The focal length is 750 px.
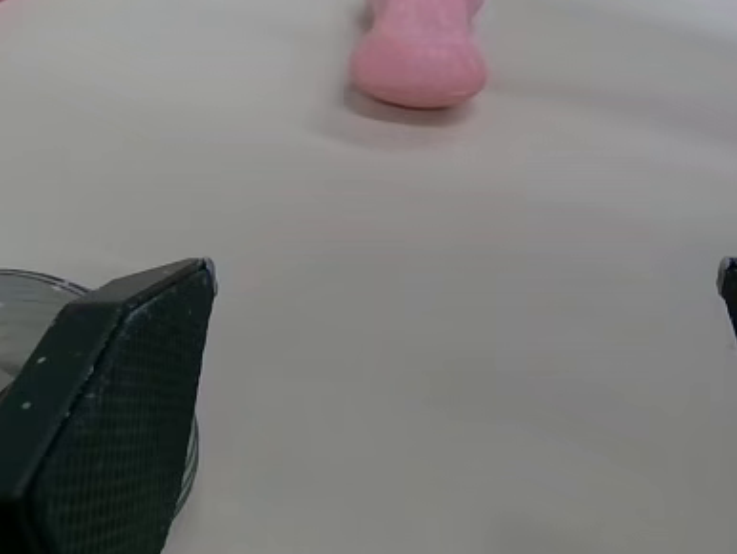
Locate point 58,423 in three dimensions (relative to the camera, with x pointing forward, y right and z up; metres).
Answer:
(0.063, -0.025, -0.012)

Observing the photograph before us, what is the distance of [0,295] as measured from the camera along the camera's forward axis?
0.502ft

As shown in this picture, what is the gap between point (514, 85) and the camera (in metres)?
0.280

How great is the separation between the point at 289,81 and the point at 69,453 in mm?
225

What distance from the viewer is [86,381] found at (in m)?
0.067

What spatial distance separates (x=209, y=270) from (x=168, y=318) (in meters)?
0.016

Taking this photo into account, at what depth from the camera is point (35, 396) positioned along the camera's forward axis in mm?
66

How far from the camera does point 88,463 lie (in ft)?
0.216

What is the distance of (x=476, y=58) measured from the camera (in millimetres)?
262

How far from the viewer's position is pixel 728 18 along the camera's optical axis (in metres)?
0.336

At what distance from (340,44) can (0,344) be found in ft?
0.622

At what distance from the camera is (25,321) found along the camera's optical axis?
0.148 metres

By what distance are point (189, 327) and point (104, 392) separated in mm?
25

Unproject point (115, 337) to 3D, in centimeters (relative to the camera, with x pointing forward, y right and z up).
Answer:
(7.3, -2.4, -0.6)

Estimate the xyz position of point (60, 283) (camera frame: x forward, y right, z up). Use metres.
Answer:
(0.157, -0.063, -0.001)

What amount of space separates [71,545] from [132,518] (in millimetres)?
11

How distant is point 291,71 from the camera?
0.904ft
